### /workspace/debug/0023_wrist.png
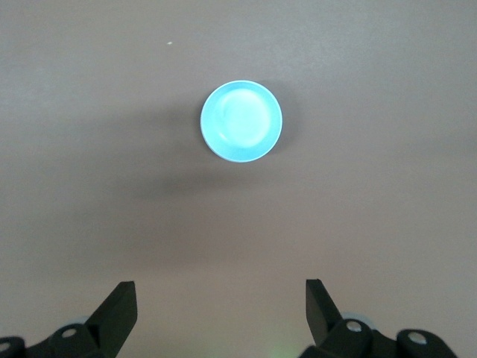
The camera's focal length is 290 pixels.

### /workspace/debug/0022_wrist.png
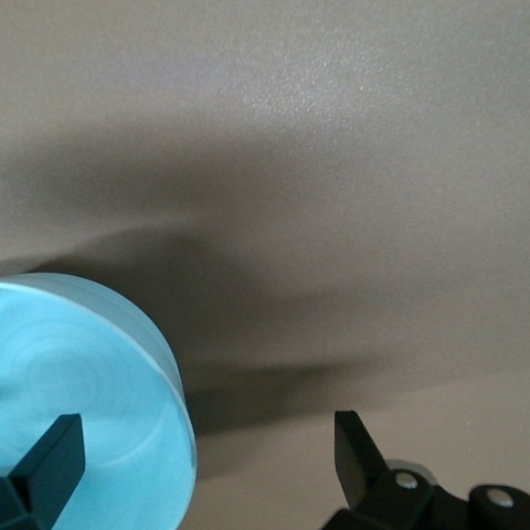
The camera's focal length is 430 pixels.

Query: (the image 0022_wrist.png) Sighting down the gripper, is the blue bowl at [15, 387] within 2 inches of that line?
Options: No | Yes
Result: No
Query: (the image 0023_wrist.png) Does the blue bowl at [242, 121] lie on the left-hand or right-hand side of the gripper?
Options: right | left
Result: right
